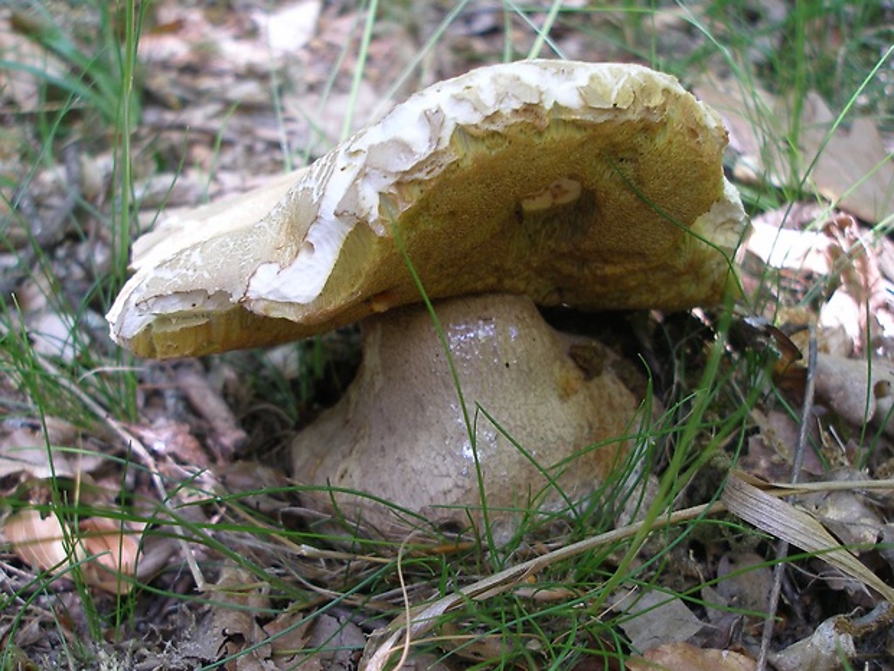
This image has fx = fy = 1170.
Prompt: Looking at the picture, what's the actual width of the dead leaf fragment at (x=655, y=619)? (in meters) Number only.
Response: 0.013

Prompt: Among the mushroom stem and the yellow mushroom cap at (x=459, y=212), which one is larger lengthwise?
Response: yellow mushroom cap

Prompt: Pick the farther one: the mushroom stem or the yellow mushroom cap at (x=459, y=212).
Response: mushroom stem

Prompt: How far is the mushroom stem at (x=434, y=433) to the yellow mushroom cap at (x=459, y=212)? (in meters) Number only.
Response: 0.069

